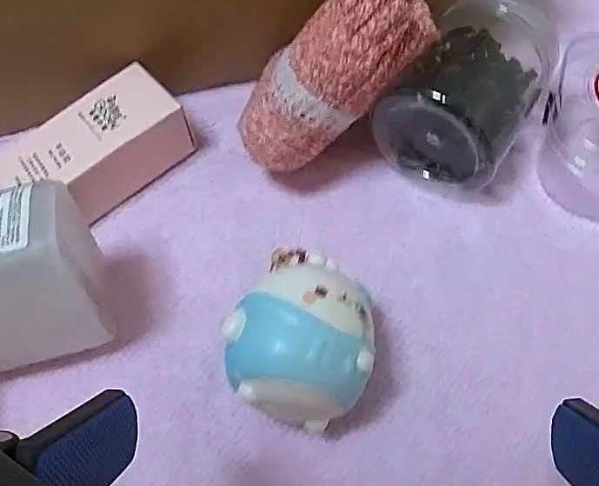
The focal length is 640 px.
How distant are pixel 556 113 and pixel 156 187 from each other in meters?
0.17

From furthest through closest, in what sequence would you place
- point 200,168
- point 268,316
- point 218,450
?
1. point 200,168
2. point 218,450
3. point 268,316

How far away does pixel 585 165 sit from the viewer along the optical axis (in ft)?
0.74

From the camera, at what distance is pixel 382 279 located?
23.9 cm

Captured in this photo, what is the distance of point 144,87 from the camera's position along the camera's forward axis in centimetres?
26.4

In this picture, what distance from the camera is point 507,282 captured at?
0.763 ft

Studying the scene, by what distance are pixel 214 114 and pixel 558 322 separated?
0.17m

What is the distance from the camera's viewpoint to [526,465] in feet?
0.64

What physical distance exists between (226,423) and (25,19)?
0.595ft

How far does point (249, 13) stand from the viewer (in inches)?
10.30

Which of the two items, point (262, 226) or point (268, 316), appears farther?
point (262, 226)

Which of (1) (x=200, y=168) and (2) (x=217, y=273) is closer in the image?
(2) (x=217, y=273)

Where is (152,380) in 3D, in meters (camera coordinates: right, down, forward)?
(-0.053, 0.049, 0.225)

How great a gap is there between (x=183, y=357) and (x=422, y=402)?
86mm

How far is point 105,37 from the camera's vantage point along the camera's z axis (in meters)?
0.26

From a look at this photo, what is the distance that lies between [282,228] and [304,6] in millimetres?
95

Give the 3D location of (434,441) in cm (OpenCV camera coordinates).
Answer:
(4.4, 6.6, 20.4)

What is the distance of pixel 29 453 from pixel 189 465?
4.70 inches

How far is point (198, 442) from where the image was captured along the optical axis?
21.1cm

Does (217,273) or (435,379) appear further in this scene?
(217,273)

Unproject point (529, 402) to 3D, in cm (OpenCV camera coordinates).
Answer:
(7.8, 5.5, 20.7)

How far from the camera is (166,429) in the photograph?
0.21m

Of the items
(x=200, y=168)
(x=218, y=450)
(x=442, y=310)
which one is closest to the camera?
(x=218, y=450)
